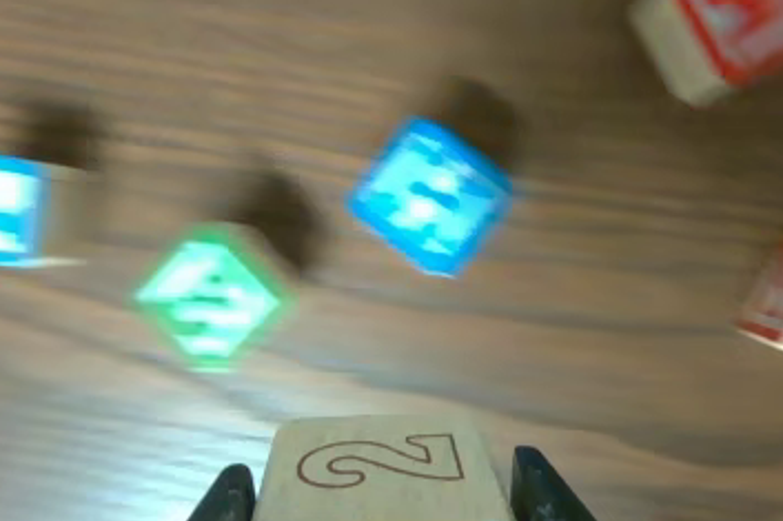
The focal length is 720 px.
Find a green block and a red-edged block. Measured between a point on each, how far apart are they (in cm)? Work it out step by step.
Green block: at (216, 293), depth ≈ 19.0 cm
Red-edged block: at (733, 14), depth ≈ 17.3 cm
Offset across the image ≈ 14.6 cm
Depth offset = 19.0 − 17.3 = 1.7 cm
Straight-line distance = √(offset across the image² + depth offset²) = √(14.6² + 1.7²) = 14.7 cm
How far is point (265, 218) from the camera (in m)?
0.22
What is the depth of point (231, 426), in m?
0.22
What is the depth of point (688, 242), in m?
0.21
